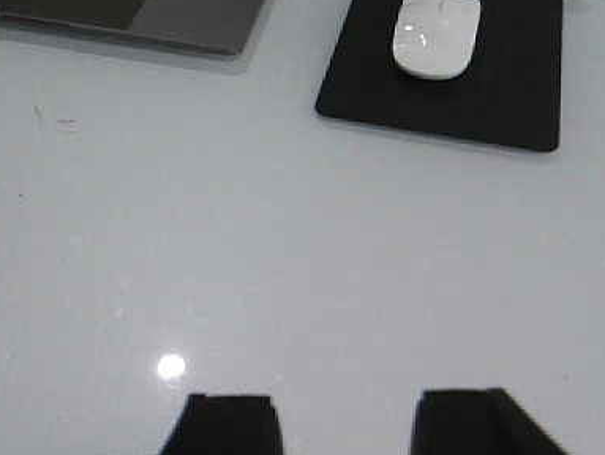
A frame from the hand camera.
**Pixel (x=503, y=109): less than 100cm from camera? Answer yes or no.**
yes

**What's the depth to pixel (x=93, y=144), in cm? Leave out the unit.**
50.0

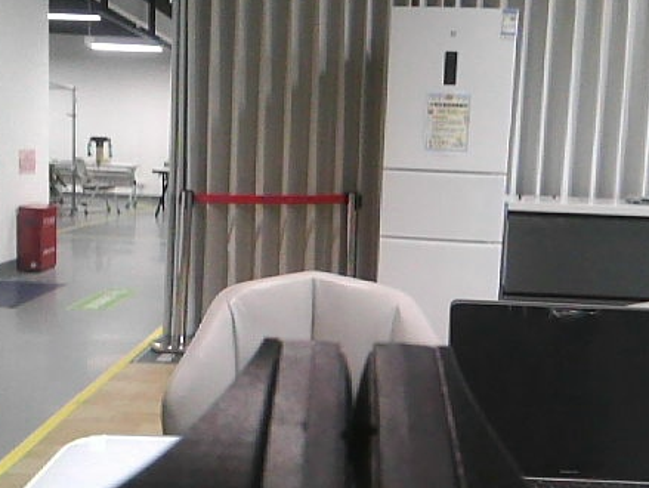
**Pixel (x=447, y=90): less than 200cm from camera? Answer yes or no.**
no

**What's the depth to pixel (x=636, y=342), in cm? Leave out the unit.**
87.1

